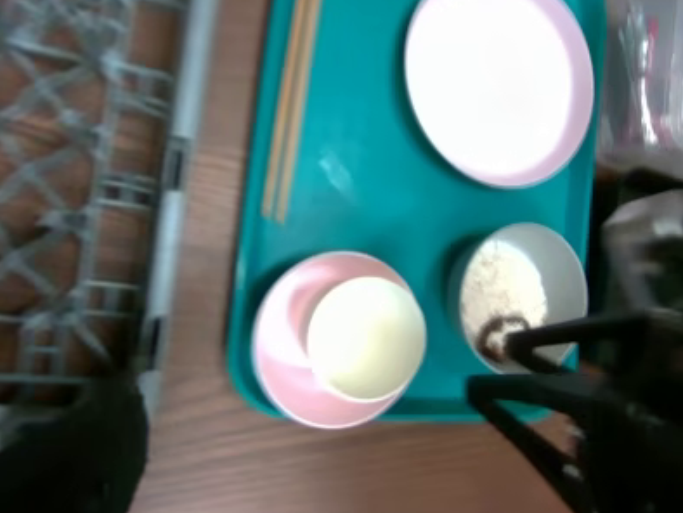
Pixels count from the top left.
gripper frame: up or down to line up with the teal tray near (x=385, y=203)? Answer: down
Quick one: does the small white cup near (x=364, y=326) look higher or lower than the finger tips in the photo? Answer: higher
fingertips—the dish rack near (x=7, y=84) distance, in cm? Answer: 36 centimetres
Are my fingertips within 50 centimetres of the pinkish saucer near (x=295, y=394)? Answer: yes
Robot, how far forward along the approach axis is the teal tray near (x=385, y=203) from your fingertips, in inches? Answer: 13 inches
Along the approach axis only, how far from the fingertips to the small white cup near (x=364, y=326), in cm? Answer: 21 centimetres
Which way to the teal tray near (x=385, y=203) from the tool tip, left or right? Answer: right
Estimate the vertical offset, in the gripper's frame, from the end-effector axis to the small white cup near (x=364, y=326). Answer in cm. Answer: down: 14 centimetres
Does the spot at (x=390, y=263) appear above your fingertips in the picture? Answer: yes
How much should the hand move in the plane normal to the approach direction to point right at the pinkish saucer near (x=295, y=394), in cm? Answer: left: 5 centimetres / down: 21 centimetres
